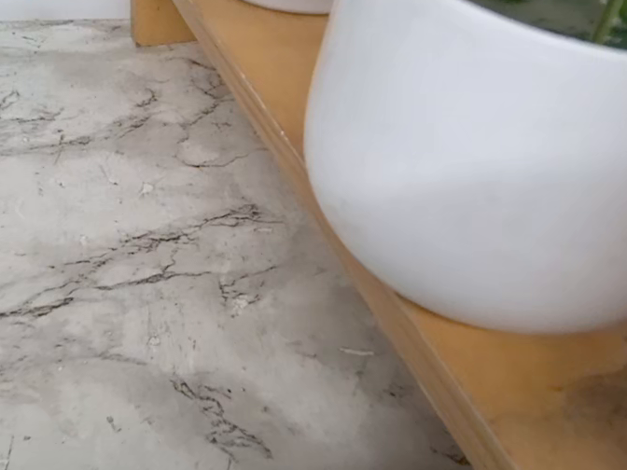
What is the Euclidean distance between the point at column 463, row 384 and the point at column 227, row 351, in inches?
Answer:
Approximately 4.2 inches
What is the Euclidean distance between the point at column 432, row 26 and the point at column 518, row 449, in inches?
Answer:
Approximately 3.2 inches
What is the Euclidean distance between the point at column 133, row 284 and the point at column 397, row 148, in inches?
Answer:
Approximately 5.7 inches
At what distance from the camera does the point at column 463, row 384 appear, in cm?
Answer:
Approximately 15.0 centimetres
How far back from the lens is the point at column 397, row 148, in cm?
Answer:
Approximately 13.8 centimetres
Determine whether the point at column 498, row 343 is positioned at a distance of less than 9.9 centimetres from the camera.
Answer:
No
